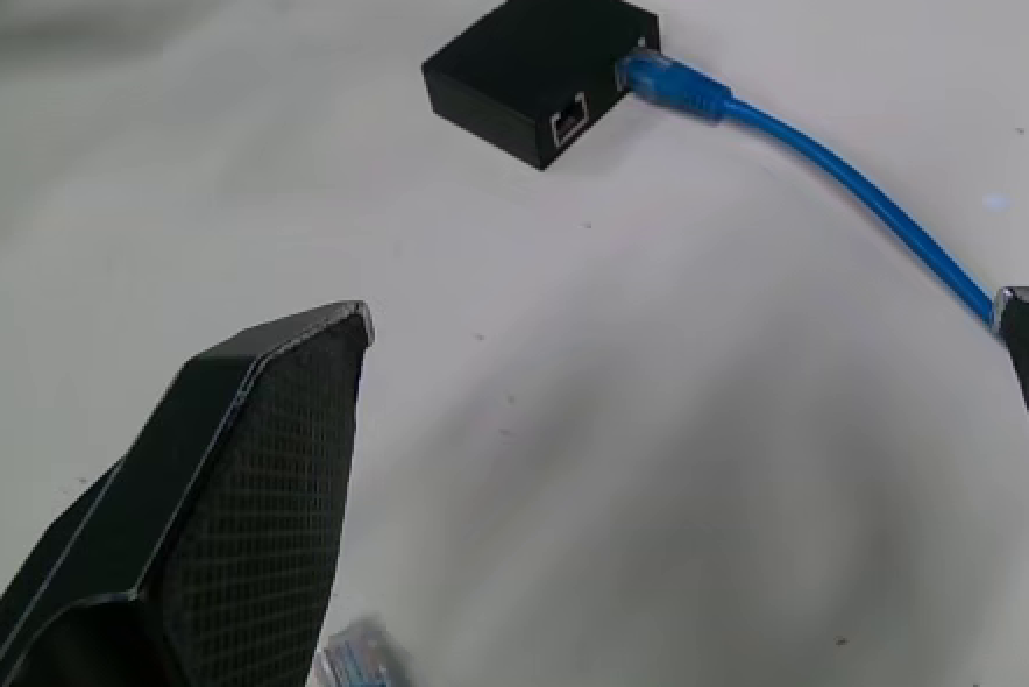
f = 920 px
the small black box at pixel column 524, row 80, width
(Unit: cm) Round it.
Roughly 6 cm.
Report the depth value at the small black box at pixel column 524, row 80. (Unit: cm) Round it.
Roughly 25 cm.
